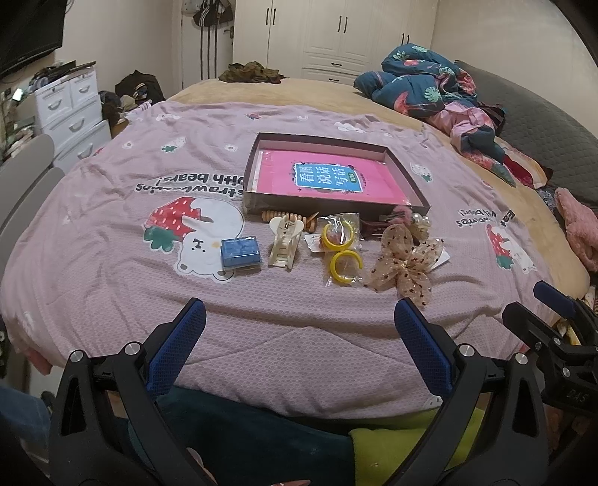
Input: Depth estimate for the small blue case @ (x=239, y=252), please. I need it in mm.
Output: 248 millimeters
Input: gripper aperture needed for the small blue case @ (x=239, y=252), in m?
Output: 0.043 meters
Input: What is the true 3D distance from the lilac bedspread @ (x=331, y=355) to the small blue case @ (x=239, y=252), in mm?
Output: 146 millimeters
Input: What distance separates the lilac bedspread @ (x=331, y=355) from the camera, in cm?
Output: 20.6 centimeters
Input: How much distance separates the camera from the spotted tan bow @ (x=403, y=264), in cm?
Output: 26.3 centimeters
